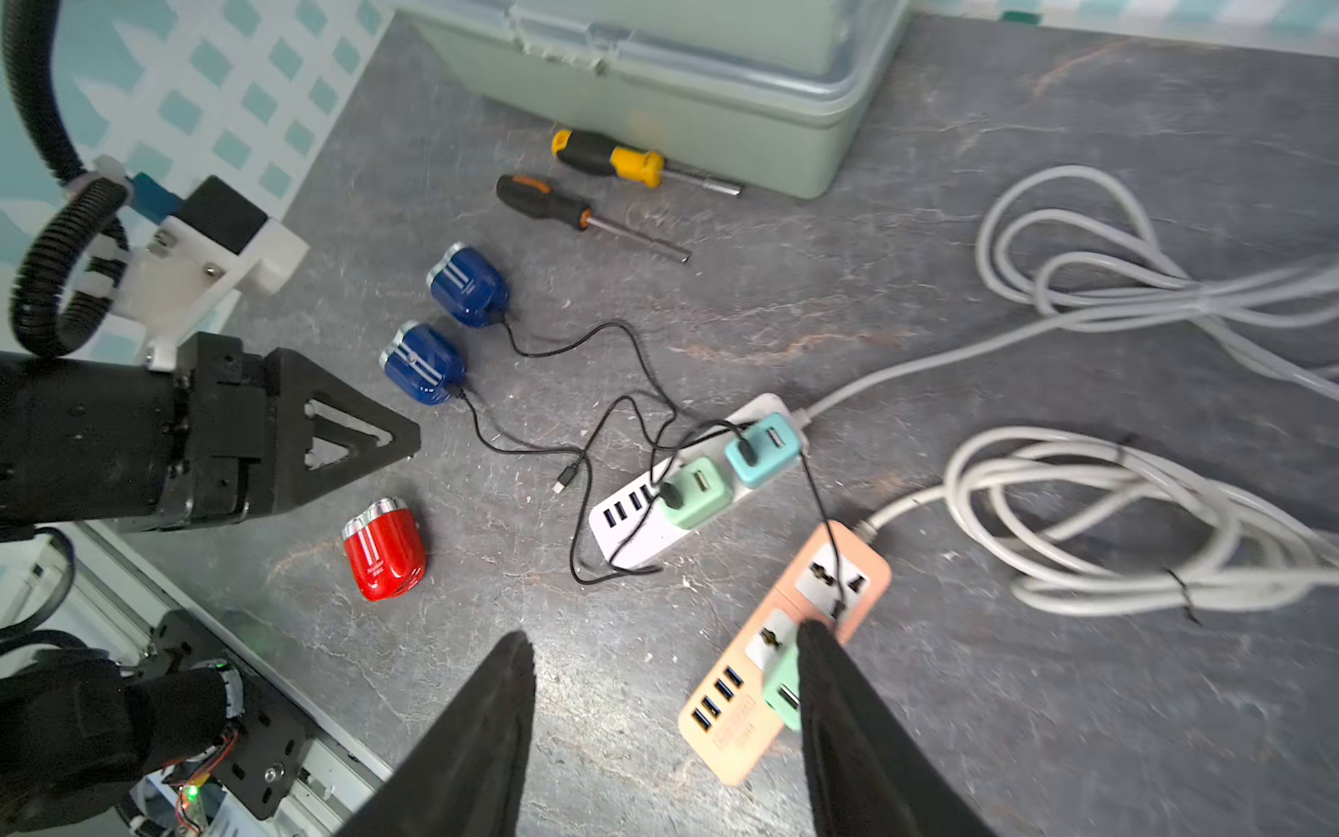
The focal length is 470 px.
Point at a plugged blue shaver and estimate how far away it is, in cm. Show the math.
Pixel: (420, 361)
Edges: (393, 338), (452, 387)
Apparent span = sqrt((452 - 393)**2 + (387 - 338)**2) = 77 px
True span ~ 6.7 cm
Depth = focal length * true span / apparent span = 470 * 6.7 / 77 = 40.9 cm
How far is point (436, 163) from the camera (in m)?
0.505
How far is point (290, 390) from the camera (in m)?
0.210
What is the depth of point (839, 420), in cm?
34.4
